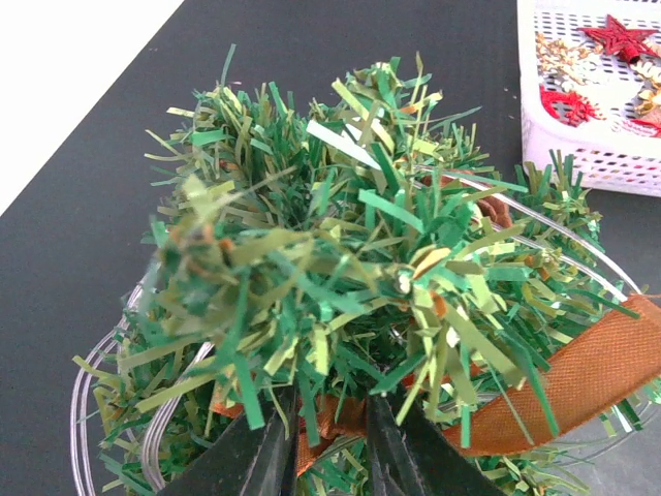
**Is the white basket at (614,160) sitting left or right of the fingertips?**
Right.

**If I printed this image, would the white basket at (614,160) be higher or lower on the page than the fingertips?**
Higher.

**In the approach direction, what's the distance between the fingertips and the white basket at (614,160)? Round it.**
Approx. 0.26 m.

